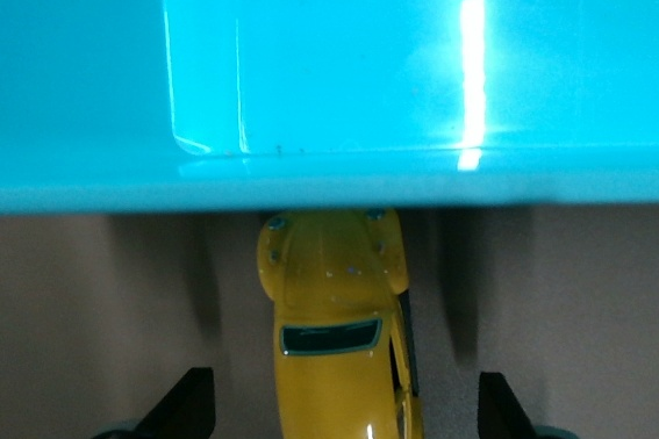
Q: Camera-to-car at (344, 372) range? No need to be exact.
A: 13 centimeters
